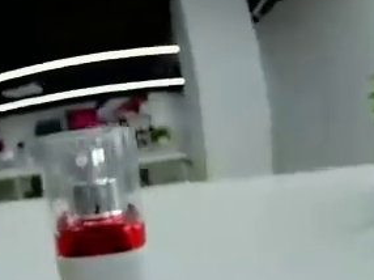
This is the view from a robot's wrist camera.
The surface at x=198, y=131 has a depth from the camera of 276.8 cm.
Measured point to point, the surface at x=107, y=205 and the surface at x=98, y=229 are 1.0 cm apart.
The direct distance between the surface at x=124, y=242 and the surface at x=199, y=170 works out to 272.0 cm.
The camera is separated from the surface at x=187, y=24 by 268.2 cm.
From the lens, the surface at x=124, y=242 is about 9.8 cm away.
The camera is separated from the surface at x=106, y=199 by 10.2 cm.
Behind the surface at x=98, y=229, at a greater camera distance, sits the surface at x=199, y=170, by 270.5 cm.
